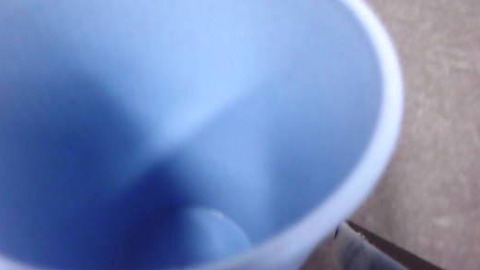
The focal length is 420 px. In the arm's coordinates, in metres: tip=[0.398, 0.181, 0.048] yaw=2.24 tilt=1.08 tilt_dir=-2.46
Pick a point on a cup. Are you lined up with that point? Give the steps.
Cup: pixel (165, 110)
Where the gripper would land if it went straight down: (191, 258)
Error right in the picture ~ -0.007 m
Error up in the picture ~ 0.023 m
Picture right, in the arm's axes = (cos(yaw), sin(yaw)) = (cos(2.24), sin(2.24)) = (-0.620, 0.784)
Picture up, in the arm's axes = (-sin(yaw), cos(yaw)) = (-0.784, -0.620)
Move = error right * picture right + error up * picture up = -0.007 * (-0.620, 0.784) + 0.023 * (-0.784, -0.620) = (-0.014, -0.020) m
Target = tip + move = (0.398, 0.181) + (-0.014, -0.020) = (0.384, 0.161) m
Length of the move = sqrt((-0.014)**2 + (-0.020)**2) = 0.024 m
Lined up (within 0.02 m)? 0.024 >= 0.02, so no
